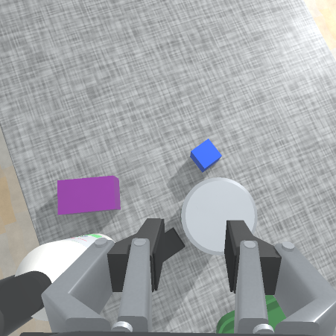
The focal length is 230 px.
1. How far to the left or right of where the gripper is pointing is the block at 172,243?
left 0.032 meters
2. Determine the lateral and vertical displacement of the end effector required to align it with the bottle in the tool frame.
left 0.117 meters; down 0.064 meters
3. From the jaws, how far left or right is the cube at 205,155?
right 0.011 meters
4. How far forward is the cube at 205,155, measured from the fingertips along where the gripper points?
0.203 meters
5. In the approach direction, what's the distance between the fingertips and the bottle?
0.041 meters
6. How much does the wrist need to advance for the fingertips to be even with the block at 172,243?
0.149 meters
